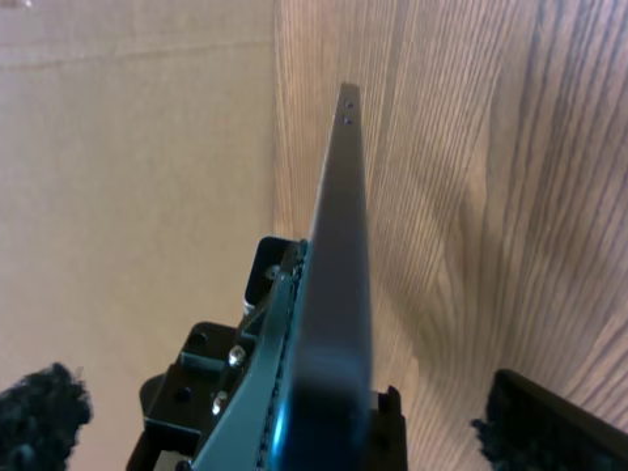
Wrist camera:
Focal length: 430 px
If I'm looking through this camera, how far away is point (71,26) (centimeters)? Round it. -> 33cm
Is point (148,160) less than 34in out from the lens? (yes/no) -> yes
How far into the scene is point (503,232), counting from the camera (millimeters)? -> 310mm
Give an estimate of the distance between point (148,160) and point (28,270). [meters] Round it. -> 0.16m
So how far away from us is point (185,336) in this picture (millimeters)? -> 584mm
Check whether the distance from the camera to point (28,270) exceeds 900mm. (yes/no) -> no
